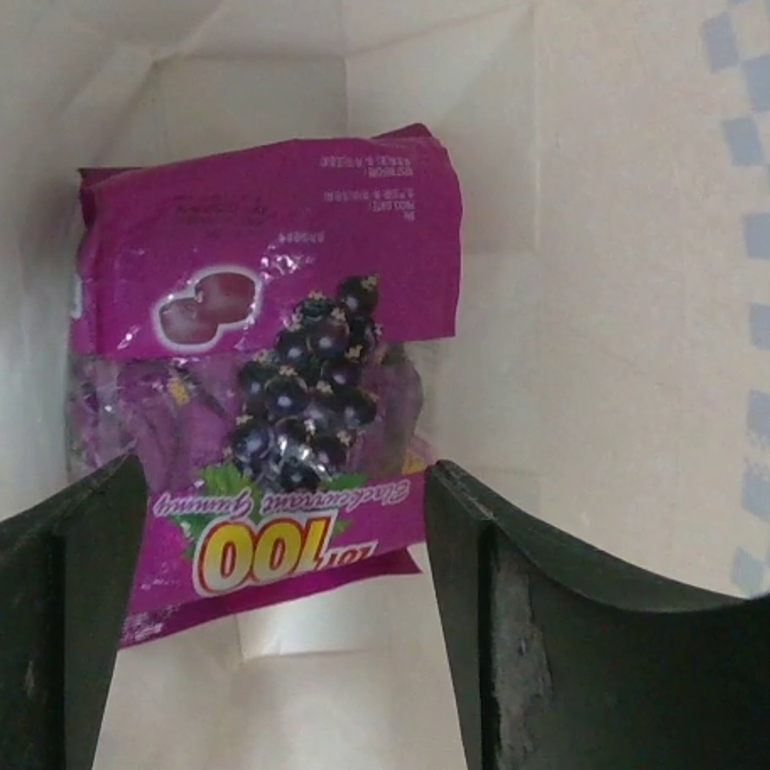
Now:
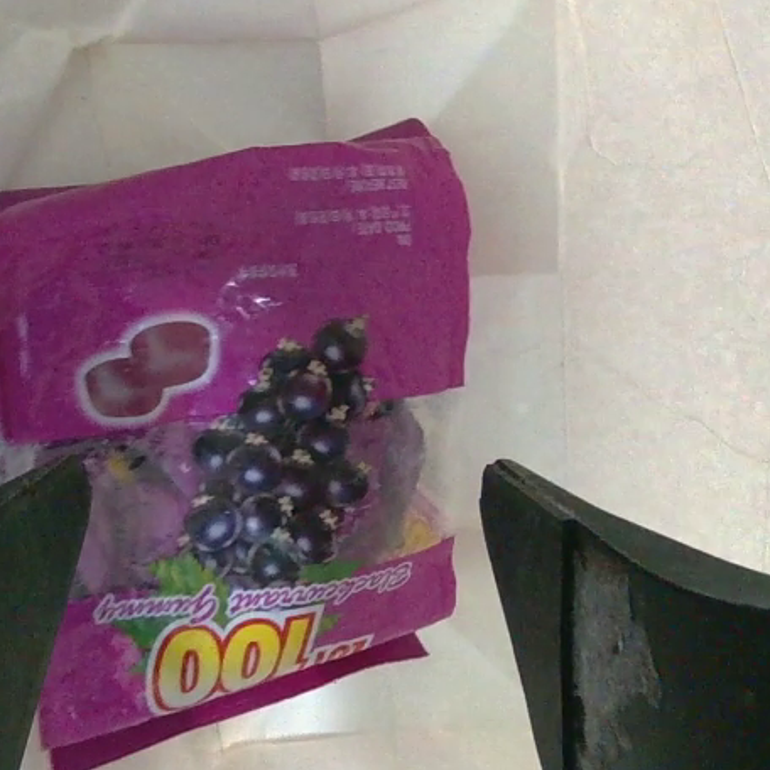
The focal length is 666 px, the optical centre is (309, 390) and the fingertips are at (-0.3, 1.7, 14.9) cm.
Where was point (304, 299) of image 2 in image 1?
[329, 260]
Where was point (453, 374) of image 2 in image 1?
[446, 325]
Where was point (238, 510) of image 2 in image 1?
[272, 429]
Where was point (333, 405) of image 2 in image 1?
[350, 345]
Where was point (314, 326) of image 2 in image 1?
[337, 281]
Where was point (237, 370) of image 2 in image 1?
[275, 313]
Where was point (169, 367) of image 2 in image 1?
[223, 308]
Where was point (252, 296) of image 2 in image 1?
[288, 256]
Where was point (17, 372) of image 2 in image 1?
[110, 304]
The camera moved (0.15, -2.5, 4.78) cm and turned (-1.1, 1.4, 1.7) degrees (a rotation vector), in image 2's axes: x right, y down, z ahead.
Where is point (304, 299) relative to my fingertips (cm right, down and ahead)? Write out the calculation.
Same point in image 1: (329, 260)
Lens distortion: small
Without the rotation = (329, 260) rotated by (1.1, -1.4, -1.7) degrees = (309, 246)
Parallax in y = 246 - 299 = -53 px
Pixels from centre = 246 - 390 = -144 px
Depth = (focal length * move down - pixels from centre * move ahead) / parallax = (666 * (-2.5) - (-144) * 4.78) / (-53) = (-1665 - (-688.32)) / (-53) = -976.68 / (-53) = 18.4 cm
Right of the camera = (x - centre x) * depth / focal length = (304 - 309) * 18.4 / 666 = -0.1 cm
Down from the camera = (y - centre y) * depth / focal length = (299 - 390) * 18.4 / 666 = -2.5 cm
Offset = (right, down, depth) - fingertips = (-0.1, -2.5, 18.4) - (-0.3, 1.7, 14.9) = (0.2, -4.2, 3.5) cm
Would closing now pinch that exact spot? no
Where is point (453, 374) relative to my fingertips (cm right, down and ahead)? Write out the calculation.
Same point in image 1: (446, 325)
Lens distortion: small
Without the rotation = (446, 325) rotated by (1.1, -1.4, -1.7) degrees = (427, 309)
Parallax in y = 309 - 374 = -65 px
Pixels from centre = 309 - 390 = -81 px
Depth = (focal length * move down - pixels from centre * move ahead) / parallax = (666 * (-2.5) - (-81) * 4.78) / (-65) = (-1665 - (-387.18)) / (-65) = -1277.82 / (-65) = 19.7 cm
Right of the camera = (x - centre x) * depth / focal length = (453 - 309) * 19.7 / 666 = 4.3 cm
Down from the camera = (y - centre y) * depth / focal length = (374 - 390) * 19.7 / 666 = -0.5 cm
Offset = (right, down, depth) - fingertips = (4.3, -0.5, 19.7) - (-0.3, 1.7, 14.9) = (4.6, -2.2, 4.8) cm
Would closing now pinch that exact spot? no
